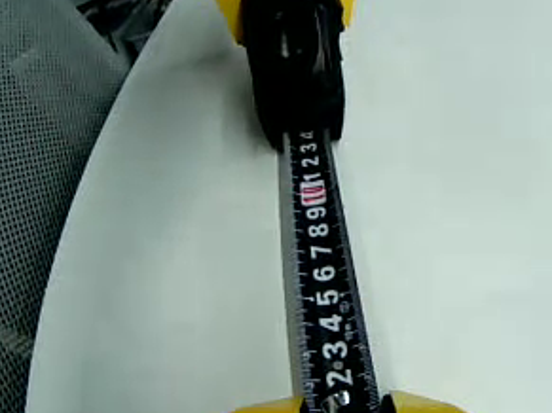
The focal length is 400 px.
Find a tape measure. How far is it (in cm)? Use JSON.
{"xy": [329, 321], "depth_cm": 13.6}
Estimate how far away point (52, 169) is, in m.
0.215
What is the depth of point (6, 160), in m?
0.180
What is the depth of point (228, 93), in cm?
24.7
